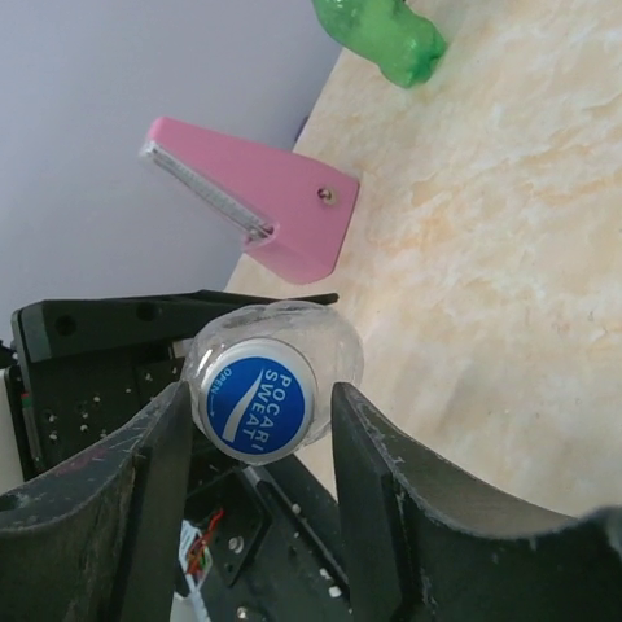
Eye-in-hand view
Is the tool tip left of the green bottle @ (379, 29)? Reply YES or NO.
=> YES
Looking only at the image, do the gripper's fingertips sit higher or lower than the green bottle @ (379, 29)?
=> lower
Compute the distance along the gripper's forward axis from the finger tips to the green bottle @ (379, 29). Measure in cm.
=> roughly 42.7 cm
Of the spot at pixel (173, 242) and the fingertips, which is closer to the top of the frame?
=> the spot at pixel (173, 242)
